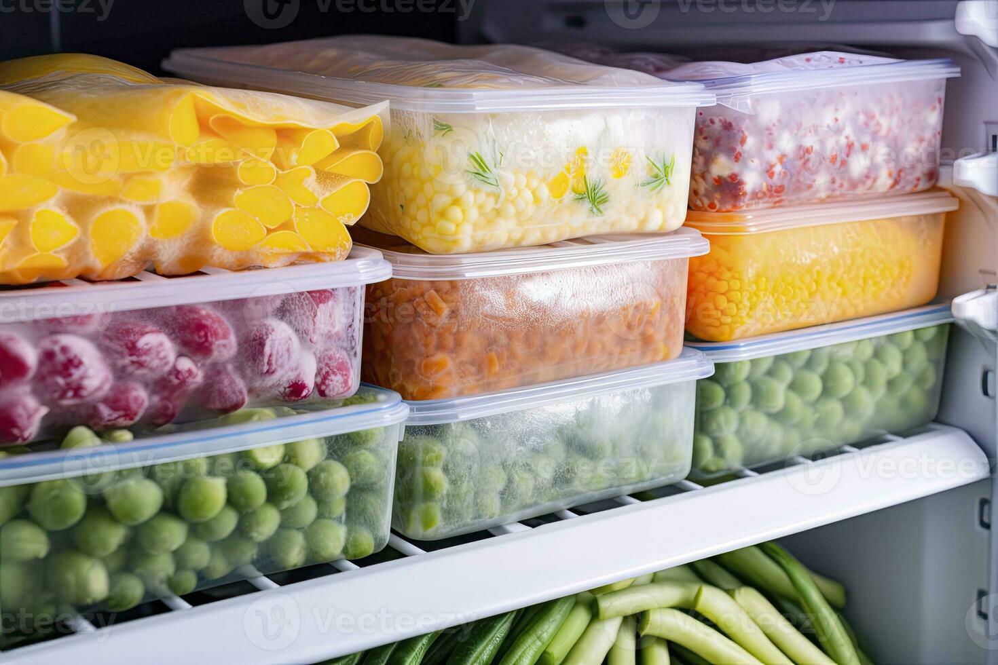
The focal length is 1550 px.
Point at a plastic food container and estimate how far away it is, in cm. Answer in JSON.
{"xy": [492, 136], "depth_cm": 68.0}
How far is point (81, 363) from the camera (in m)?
0.609
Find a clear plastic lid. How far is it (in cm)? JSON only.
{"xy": [430, 74], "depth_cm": 70.9}
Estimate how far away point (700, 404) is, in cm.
80.2
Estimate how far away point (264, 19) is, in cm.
89.4
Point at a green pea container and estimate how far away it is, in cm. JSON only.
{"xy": [819, 389], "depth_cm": 81.6}
